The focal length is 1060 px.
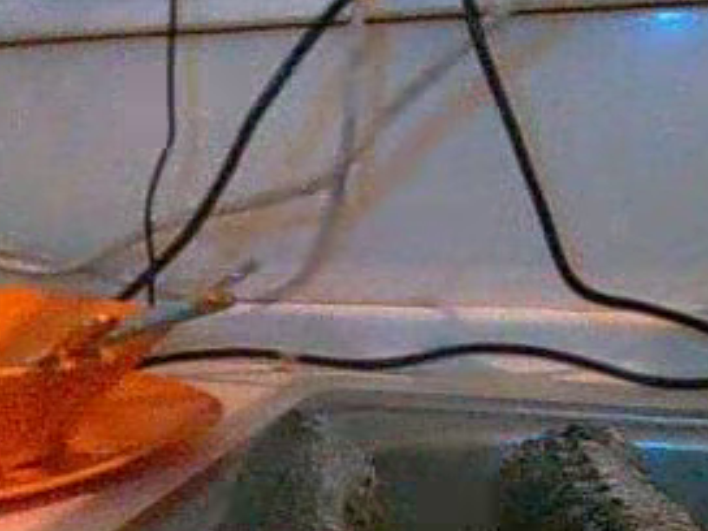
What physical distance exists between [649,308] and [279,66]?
0.804 ft

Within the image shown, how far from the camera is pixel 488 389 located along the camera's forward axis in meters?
0.558

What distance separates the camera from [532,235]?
576mm

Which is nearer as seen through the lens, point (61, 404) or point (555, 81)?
point (61, 404)

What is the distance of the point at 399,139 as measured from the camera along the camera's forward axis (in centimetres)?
58.7

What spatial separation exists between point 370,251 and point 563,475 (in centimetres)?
52.1

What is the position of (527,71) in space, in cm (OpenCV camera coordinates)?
(9.0, -10.0, 56.1)

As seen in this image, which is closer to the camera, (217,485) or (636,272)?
(217,485)

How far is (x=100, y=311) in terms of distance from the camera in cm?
53.6

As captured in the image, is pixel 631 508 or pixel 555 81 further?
pixel 555 81

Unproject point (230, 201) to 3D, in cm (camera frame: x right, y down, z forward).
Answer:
(-7.3, -3.6, 62.1)

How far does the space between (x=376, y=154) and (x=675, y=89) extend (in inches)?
6.38

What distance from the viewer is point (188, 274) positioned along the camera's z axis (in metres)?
0.637

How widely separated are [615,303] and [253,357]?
224 mm

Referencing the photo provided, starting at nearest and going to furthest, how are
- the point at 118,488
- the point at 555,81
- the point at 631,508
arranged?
the point at 631,508 → the point at 118,488 → the point at 555,81

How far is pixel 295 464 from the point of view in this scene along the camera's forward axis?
8.8 centimetres

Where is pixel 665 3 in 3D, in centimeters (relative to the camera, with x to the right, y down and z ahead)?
(15.5, -12.9, 53.6)

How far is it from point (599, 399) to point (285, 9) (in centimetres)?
27.1

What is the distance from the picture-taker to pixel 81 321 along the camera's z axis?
0.536m

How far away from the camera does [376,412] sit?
527 millimetres

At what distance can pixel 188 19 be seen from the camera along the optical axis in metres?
0.612

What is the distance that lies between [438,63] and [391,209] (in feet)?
0.275

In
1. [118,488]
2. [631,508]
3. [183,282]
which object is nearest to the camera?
[631,508]
